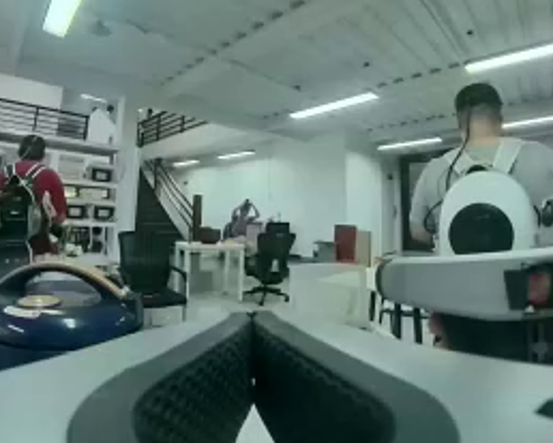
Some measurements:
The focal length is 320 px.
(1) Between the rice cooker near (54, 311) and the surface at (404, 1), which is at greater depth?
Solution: surface at (404, 1)
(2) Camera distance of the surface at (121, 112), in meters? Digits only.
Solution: 3.660
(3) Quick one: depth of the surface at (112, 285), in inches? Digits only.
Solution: 18.6
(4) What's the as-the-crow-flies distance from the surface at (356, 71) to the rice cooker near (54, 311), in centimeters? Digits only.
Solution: 395.8
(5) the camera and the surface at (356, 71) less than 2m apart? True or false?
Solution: false
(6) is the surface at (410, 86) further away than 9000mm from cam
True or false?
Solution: false
